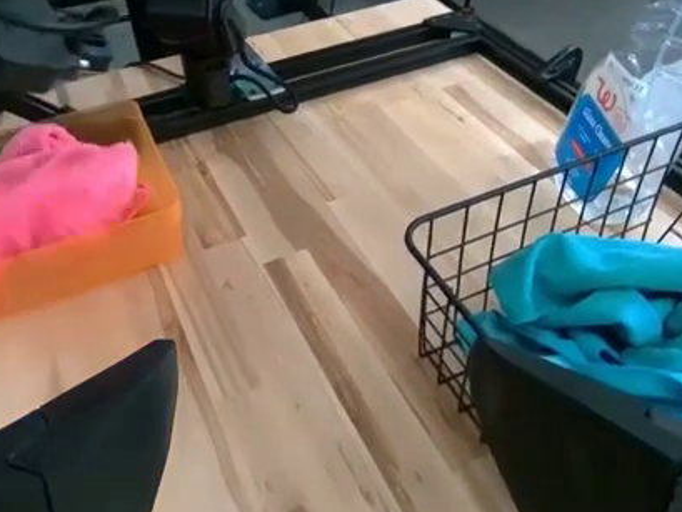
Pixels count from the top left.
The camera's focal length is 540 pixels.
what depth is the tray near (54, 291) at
About 0.446 metres from the camera.
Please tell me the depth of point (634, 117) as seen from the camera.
That's 0.472 metres.
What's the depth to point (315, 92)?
Around 0.682 metres.
